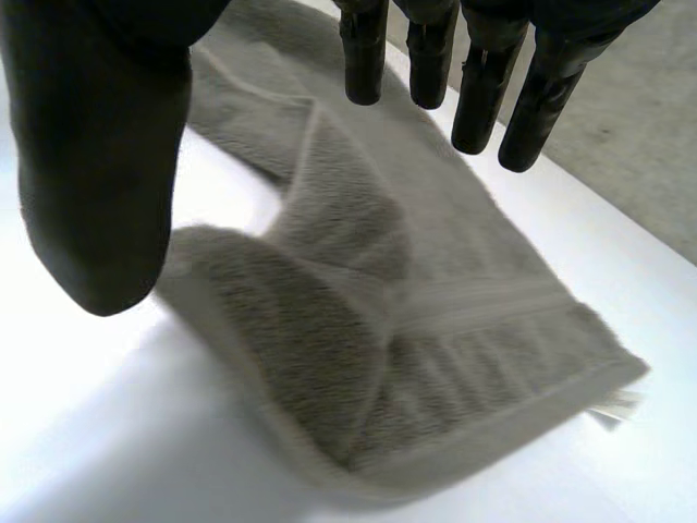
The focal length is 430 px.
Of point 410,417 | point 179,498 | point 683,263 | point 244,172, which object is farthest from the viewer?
point 683,263

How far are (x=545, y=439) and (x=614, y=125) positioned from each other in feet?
1.872

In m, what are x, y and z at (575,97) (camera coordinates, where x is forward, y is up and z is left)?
(0.646, 0.244, -0.351)

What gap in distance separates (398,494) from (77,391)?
134 mm

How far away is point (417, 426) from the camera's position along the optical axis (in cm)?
20.5

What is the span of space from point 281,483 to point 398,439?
0.058 metres

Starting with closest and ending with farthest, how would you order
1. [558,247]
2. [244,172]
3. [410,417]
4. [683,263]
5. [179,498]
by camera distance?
[179,498]
[410,417]
[244,172]
[558,247]
[683,263]

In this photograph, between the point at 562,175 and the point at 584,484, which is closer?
the point at 584,484

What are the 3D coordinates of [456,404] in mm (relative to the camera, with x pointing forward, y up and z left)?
(225, -77, -59)

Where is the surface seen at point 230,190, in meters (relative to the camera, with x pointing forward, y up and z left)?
(0.277, 0.044, 0.074)

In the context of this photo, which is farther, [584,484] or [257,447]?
[584,484]

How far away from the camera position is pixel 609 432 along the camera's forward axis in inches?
10.32

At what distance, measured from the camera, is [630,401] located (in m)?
0.294

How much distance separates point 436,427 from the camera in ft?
0.686

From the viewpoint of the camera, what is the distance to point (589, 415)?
264 millimetres

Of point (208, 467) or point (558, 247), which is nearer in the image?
point (208, 467)

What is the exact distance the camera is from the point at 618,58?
0.601 metres

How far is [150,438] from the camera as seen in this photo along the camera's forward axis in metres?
0.160

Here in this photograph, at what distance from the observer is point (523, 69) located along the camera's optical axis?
0.675 metres

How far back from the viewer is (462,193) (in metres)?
0.409

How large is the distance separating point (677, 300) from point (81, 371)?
0.573m

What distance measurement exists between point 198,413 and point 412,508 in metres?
0.097

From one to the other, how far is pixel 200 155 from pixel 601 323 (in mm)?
344
